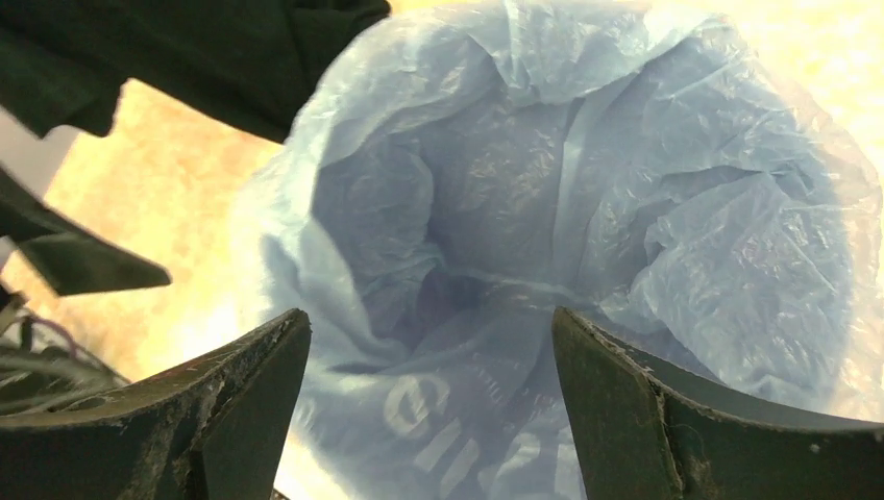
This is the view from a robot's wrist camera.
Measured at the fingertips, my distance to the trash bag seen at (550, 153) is 0.196 meters.
